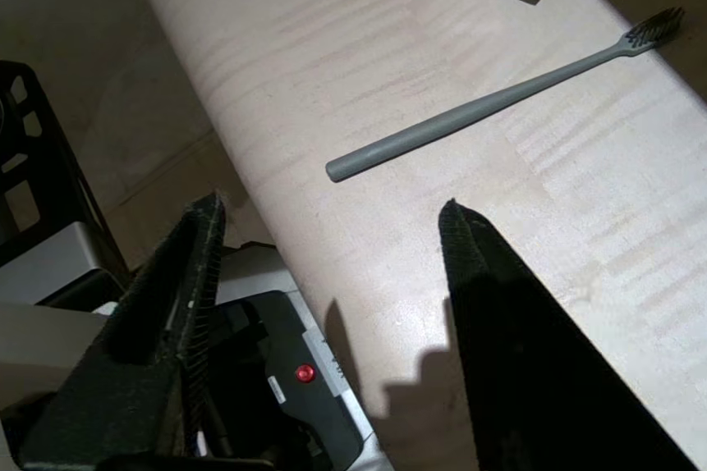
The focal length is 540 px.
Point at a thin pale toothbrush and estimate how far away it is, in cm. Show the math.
Pixel: (483, 109)
Edges: (329, 178), (681, 19)
Span in the image = sqrt((681 - 329)**2 + (178 - 19)**2) = 386 px
Actual span ~ 17.6 cm
Depth = focal length * actual span / span in the image = 540 * 17.6 / 386 = 24.6 cm
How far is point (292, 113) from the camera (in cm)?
30.0
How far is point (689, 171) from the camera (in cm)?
23.5
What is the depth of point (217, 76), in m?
0.326
